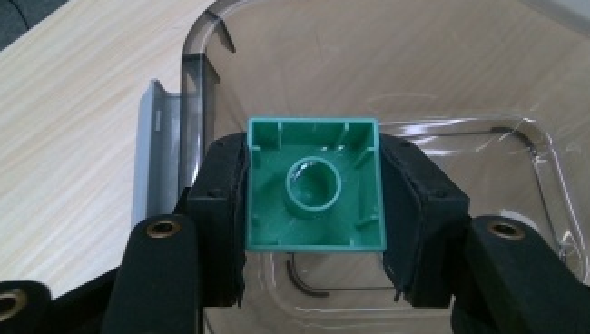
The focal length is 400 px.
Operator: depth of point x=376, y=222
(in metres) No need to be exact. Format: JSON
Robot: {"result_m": 0.09}
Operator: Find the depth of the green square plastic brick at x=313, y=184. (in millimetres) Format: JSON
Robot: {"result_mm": 102}
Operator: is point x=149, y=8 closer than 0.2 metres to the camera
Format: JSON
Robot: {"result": false}
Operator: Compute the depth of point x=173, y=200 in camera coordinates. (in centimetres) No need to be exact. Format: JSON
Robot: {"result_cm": 16}
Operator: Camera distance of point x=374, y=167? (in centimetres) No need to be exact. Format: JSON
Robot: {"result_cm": 10}
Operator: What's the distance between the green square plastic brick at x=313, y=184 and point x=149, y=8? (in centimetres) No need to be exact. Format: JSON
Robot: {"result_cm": 30}
